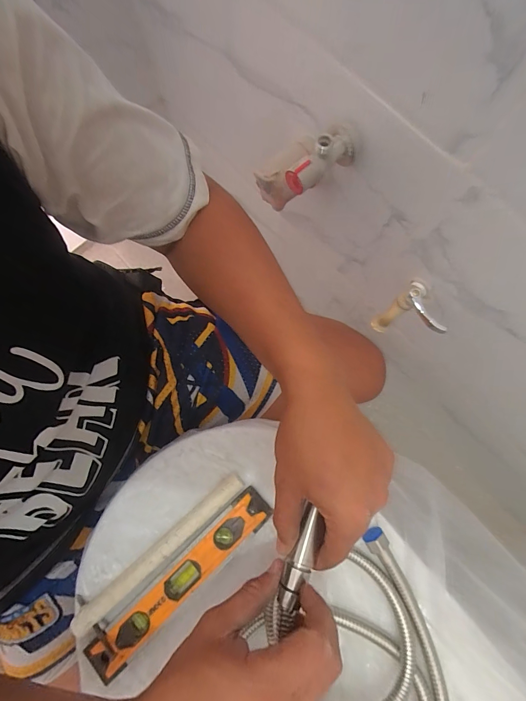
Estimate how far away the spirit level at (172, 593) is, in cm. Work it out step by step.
Edge pixels: (257, 492), (91, 666)
Actual size ≈ 24.8 cm
Apparent size = √((257 − 91)² + (666 − 492)²) = 240 px
Focal length ≈ 340 px
Distance = focal length × actual size ÷ apparent size = 340 × 24.8 ÷ 240 = 35.1 cm
